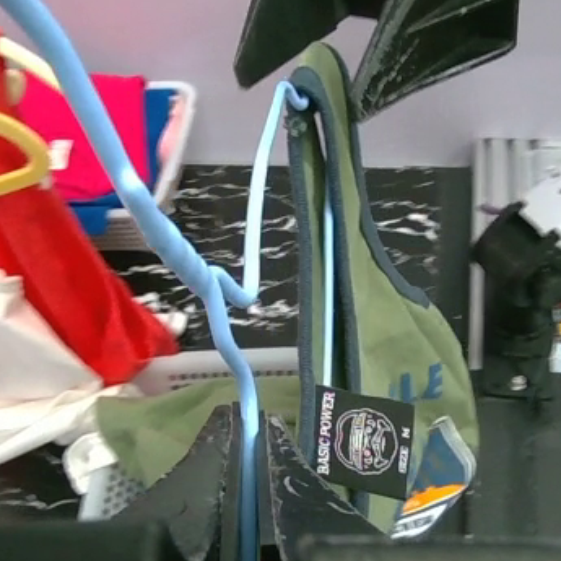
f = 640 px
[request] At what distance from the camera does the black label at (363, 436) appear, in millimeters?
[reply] 244 mm
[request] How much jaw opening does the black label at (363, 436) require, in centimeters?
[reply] 3.9 cm
